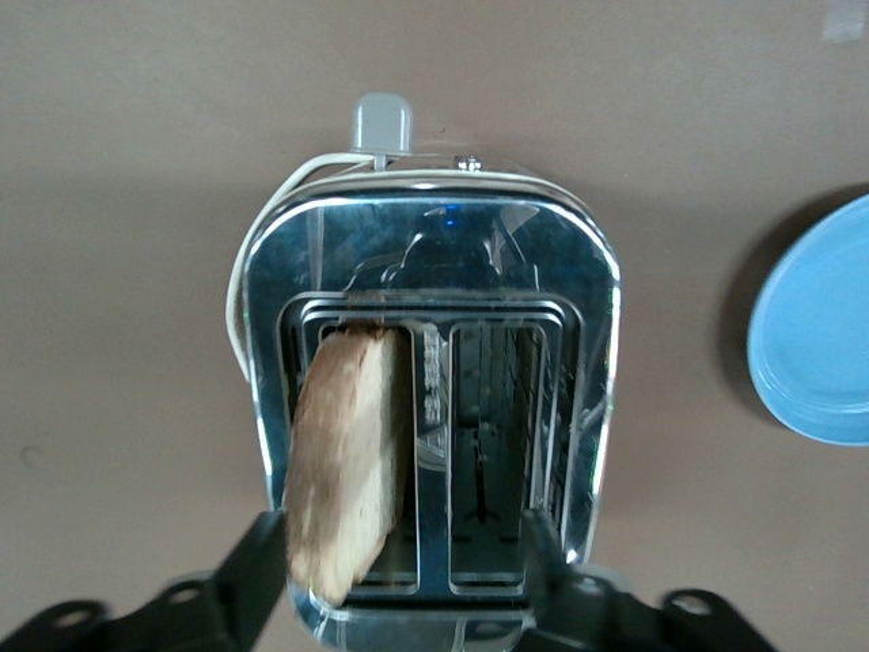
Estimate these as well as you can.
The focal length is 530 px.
Q1. Does the TCP fall short of the plate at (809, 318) after 40 cm along its heading?
A1. no

Q2. The plate is the target. How far do I shift sideways and vertically to align?
A2. right 28 cm, up 5 cm

Q3. How far across, left or right, is the toaster from the jaws?
A3. right 2 cm

Q4. Sideways distance, fingertips to the slice?
A4. left 2 cm

Q5. I want to know how far the toaster is from the camera.
A5. approx. 19 cm

